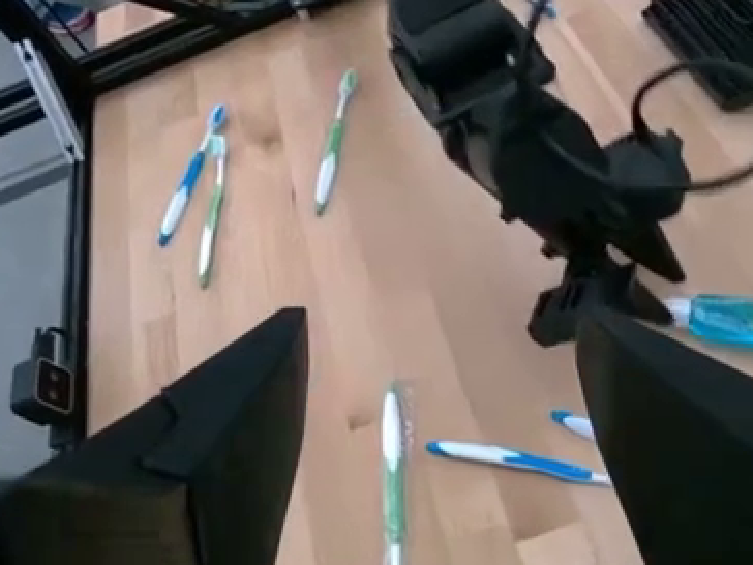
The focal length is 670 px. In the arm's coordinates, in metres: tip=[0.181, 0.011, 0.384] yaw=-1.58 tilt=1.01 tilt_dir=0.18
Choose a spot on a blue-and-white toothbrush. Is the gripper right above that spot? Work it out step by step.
Blue-and-white toothbrush: pixel (466, 452)
Spot straight below the gripper: below the picture
Gap right in the picture ≈ -0.068 m
Gap up in the picture ≈ 0.101 m
Picture right, in the arm's axes = (cos(yaw), sin(yaw)) = (cos(-1.58), sin(-1.58)) = (-0.009, -1.000)
Picture up, in the arm's axes = (-sin(yaw), cos(yaw)) = (1.000, -0.009)
Move = gap right × picture right + gap up × picture up = -0.068 × (-0.009, -1.000) + 0.101 × (1.000, -0.009) = (0.102, 0.067) m
Goal = tip + move = (0.181, 0.011) + (0.102, 0.067) = (0.283, 0.078) m
Distance to move = √(0.102² + 0.067²) = 0.122 m
Lined up (within 0.02 m)? 0.122 ≥ 0.02, so no
